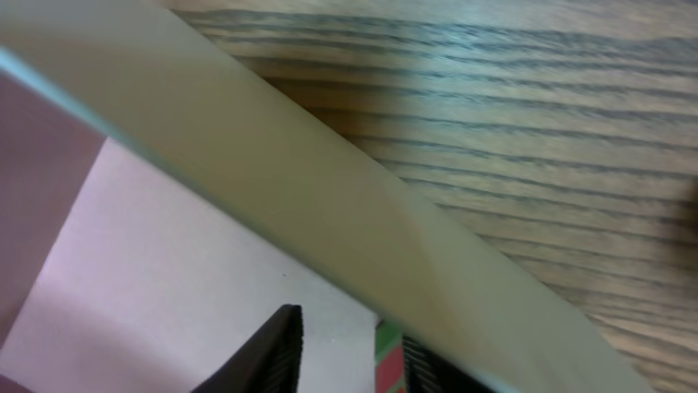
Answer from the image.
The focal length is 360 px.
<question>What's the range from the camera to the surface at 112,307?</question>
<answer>14.6 cm.</answer>
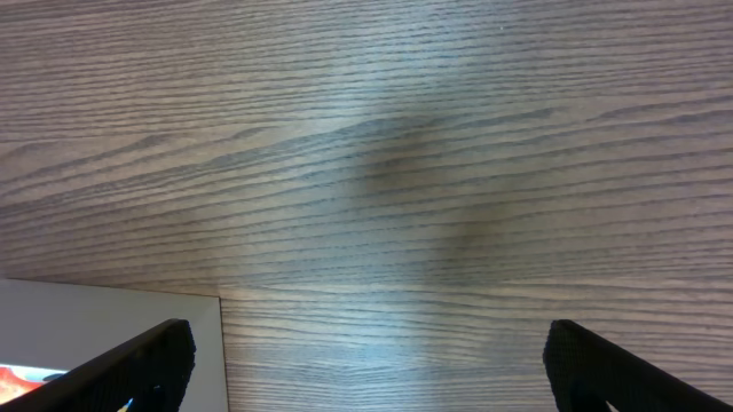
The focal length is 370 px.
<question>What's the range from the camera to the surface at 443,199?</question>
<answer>25.4 cm.</answer>
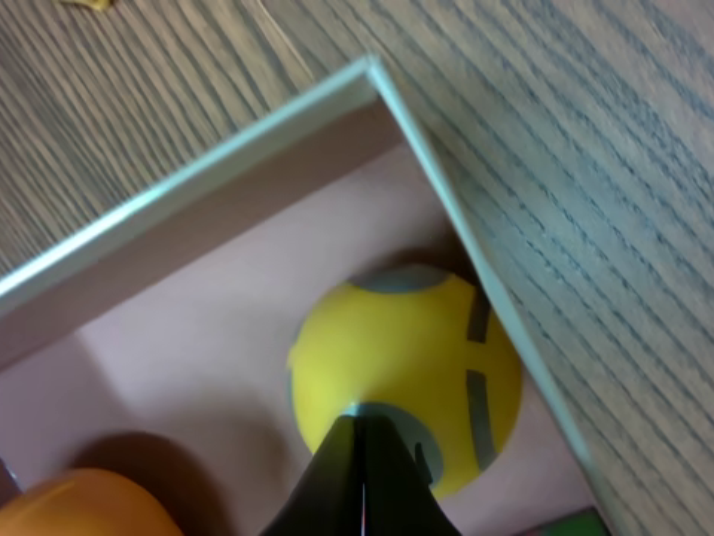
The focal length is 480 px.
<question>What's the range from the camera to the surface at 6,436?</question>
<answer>17.9 cm.</answer>
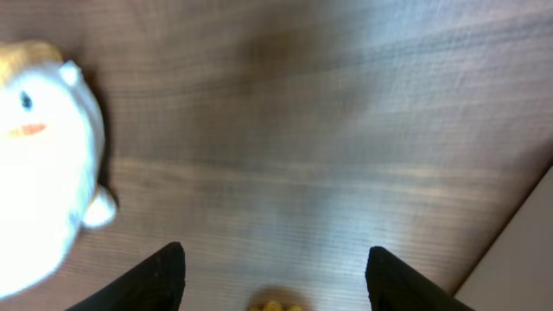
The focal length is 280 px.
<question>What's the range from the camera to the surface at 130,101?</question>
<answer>14.8 cm.</answer>
